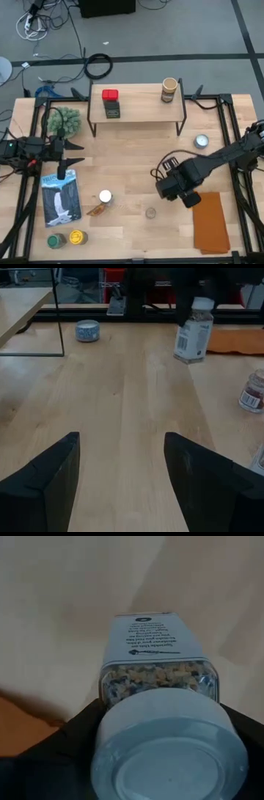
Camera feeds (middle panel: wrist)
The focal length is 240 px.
Operator: how far ahead of the gripper tips is the small cork-topped jar at (x=256, y=390) along its axis
Robot: Approx. 25.1 centimeters.
Operator: how much do we shift the wrist sideways to center the fingers on the small cork-topped jar at (x=256, y=390)
Robot: About 22.8 centimeters right.
